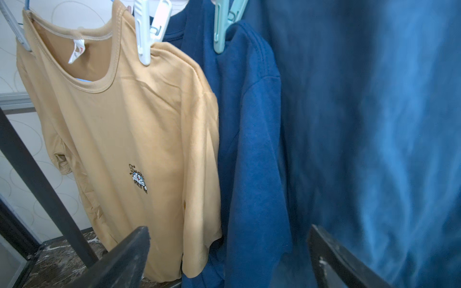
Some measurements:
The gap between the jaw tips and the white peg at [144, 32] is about twenty centimetres.
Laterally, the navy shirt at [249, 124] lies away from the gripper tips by two centimetres right.
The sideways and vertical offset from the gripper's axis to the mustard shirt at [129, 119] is thirteen centimetres left and two centimetres up.
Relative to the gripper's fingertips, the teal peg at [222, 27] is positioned one centimetre left, eleven centimetres up and fifteen centimetres forward.
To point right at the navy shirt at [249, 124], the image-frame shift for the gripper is up.
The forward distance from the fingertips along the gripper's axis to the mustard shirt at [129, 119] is fourteen centimetres.
